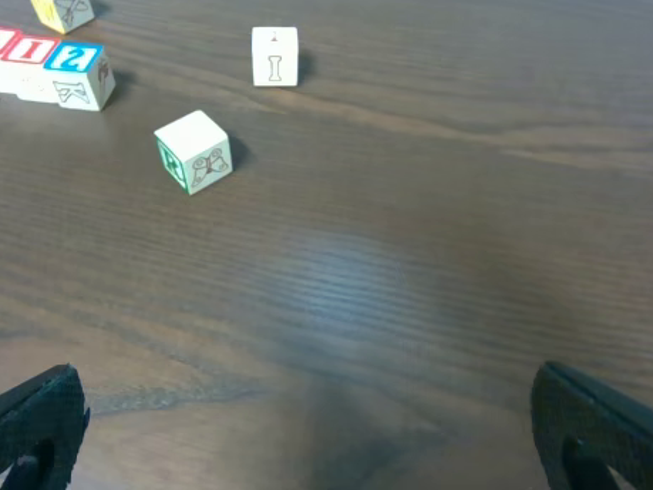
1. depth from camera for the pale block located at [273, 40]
~30.3 cm.
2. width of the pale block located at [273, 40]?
~3.0 cm.
